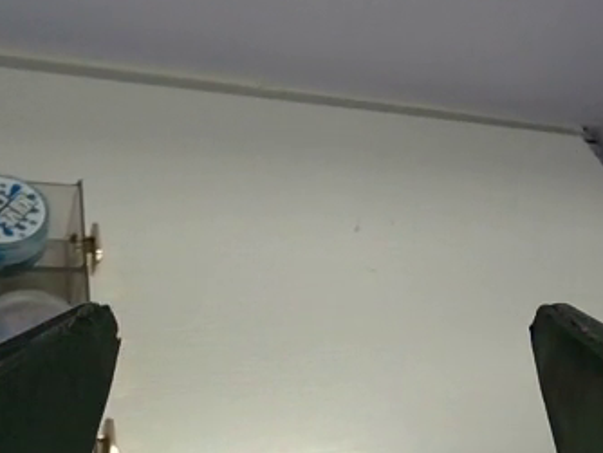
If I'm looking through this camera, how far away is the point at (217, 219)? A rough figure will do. approximately 635 millimeters
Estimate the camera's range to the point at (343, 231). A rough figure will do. approximately 682 millimeters
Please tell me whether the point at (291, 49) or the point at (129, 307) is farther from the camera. the point at (291, 49)
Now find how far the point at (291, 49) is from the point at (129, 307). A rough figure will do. approximately 403 millimeters
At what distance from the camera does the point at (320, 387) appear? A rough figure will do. approximately 549 millimeters
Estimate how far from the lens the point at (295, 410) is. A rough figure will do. approximately 527 millimeters
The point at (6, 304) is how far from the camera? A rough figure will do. approximately 448 millimeters
